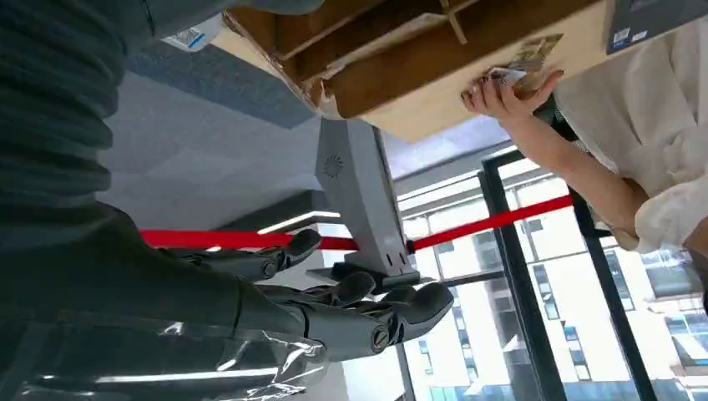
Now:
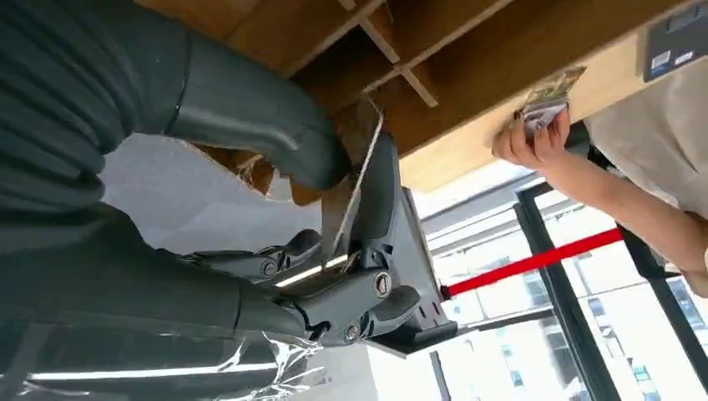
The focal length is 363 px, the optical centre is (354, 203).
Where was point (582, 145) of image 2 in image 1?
[547, 113]
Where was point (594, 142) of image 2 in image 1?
[558, 109]
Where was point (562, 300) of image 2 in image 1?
[512, 263]
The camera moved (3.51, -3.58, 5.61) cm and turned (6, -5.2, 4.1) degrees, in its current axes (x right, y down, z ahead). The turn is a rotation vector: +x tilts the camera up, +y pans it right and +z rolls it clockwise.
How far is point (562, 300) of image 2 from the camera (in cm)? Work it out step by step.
In image 1: (512, 263)
Lens distortion: small
Corrected for the turn = (512, 263) rotated by (-6, 5.2, -4.1) degrees = (563, 293)
Parallax in y = 293 - 300 = -7 px, too small to triangulate
Estimated depth ≈ 275.4 cm
